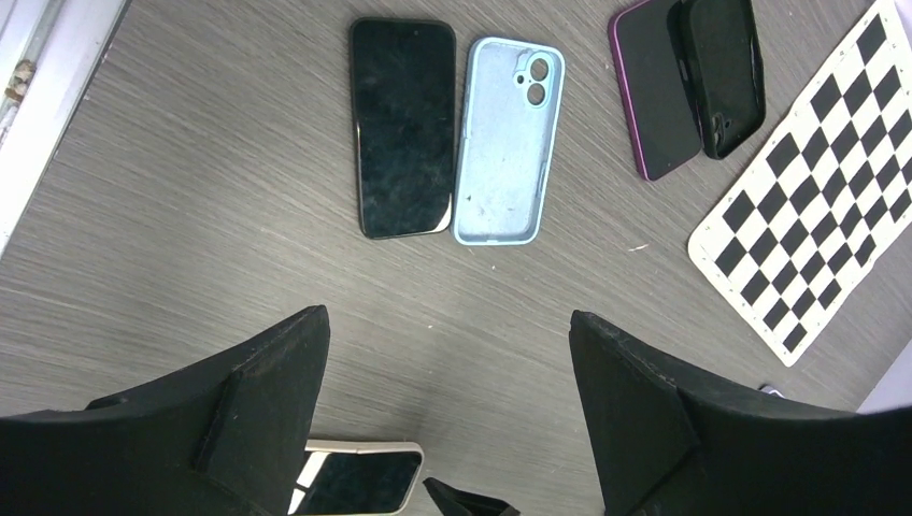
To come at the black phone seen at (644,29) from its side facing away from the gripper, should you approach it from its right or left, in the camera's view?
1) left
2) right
2)
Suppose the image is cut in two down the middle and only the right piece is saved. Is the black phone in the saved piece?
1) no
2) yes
2)
